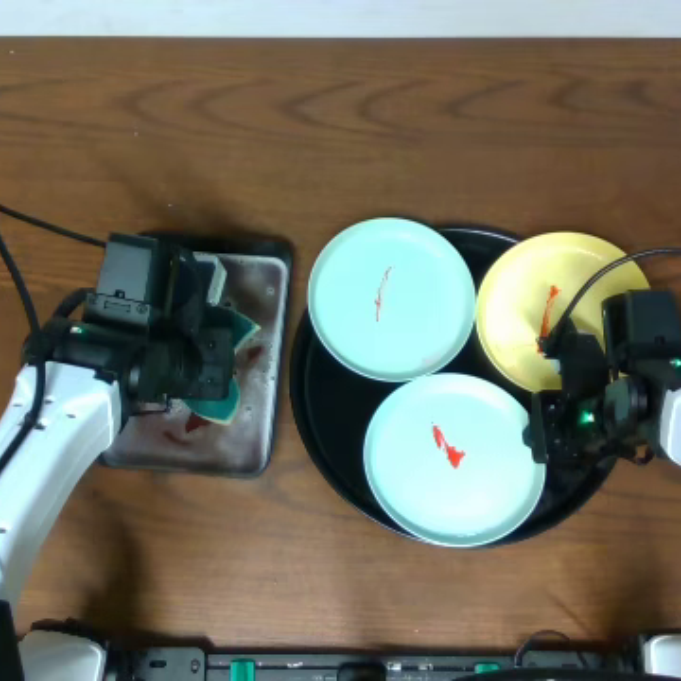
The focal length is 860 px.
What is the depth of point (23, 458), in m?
0.50
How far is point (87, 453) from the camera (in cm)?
55.8
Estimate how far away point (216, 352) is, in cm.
74.8
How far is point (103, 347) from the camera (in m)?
0.59
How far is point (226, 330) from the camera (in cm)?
74.4
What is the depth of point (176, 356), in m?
0.71
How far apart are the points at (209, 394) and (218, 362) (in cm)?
3.0
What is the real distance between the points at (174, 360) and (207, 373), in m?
0.05
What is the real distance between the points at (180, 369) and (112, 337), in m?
0.12
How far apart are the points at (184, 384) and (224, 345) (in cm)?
4.8
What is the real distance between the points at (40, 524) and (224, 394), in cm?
26.3
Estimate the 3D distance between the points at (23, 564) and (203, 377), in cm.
29.1
